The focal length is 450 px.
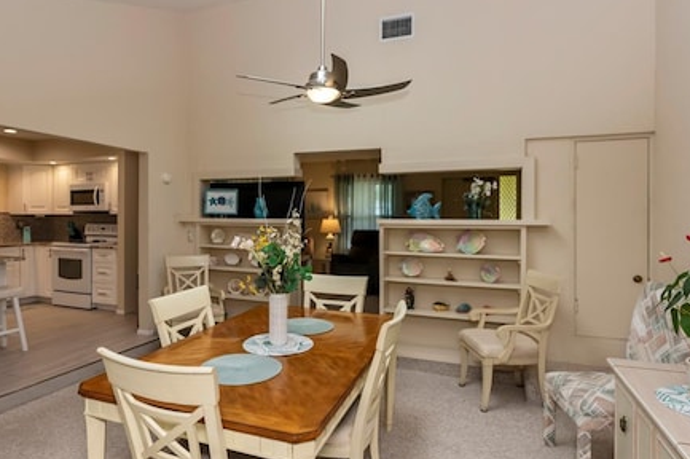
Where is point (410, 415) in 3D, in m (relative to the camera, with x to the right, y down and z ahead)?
(0.45, 1.33, 3.41)

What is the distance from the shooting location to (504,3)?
4.04m

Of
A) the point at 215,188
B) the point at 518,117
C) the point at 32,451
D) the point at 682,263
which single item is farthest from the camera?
the point at 215,188

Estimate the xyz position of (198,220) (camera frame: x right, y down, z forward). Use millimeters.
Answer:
(-1728, -108, 5114)

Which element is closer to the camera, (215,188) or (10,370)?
(10,370)

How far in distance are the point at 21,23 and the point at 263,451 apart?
3.85m

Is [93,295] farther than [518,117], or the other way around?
[93,295]

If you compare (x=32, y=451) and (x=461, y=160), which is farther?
(x=461, y=160)

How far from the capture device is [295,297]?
204 inches

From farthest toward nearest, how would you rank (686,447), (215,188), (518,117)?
(215,188) > (518,117) > (686,447)

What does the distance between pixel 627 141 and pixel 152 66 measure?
15.2 feet

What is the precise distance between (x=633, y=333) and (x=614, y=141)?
1711 mm

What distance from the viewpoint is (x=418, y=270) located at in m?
4.44

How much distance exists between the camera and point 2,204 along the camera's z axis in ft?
21.8

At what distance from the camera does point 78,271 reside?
20.0ft

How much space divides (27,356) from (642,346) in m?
4.87

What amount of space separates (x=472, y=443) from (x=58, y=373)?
3.27 metres

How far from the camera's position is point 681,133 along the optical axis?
3.28 metres

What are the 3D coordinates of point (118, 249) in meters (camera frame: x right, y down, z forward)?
(-3.02, 0.26, 5.73)

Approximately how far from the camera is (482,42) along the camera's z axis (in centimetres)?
412

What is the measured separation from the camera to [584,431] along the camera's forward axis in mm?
2591

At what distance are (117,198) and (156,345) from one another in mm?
2443

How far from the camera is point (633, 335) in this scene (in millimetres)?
2949
